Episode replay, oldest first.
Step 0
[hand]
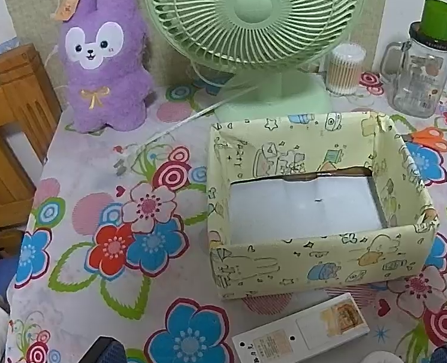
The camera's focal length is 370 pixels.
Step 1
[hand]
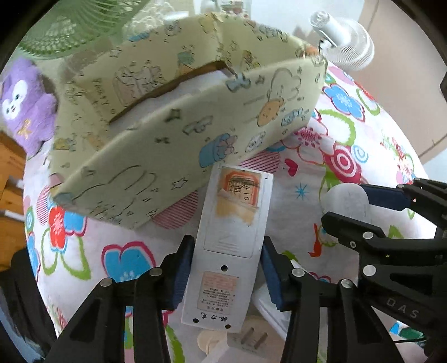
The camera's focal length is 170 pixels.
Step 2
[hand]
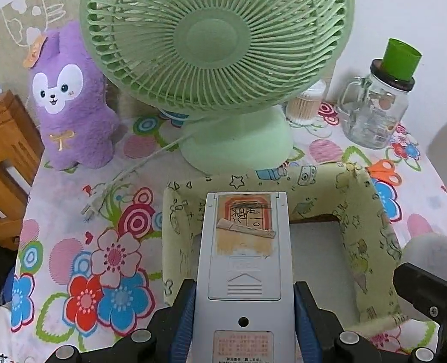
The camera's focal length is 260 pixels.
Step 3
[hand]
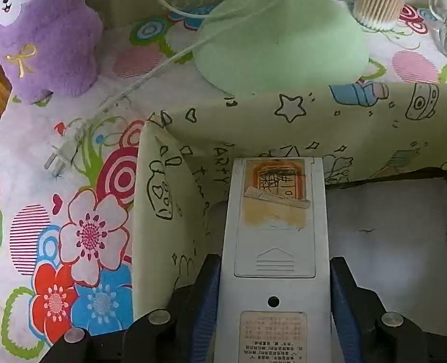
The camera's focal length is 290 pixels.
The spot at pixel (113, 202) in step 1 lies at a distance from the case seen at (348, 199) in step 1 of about 6.6 in.
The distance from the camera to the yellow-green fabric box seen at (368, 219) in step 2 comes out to 8.8 in.
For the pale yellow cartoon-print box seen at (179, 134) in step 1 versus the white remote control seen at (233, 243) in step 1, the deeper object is the white remote control.
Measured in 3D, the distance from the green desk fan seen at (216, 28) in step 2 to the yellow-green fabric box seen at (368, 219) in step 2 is 8.4 in.
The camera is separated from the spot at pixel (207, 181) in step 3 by 6.5 in.
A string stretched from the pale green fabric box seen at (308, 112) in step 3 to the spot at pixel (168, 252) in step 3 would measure 3.2 in.
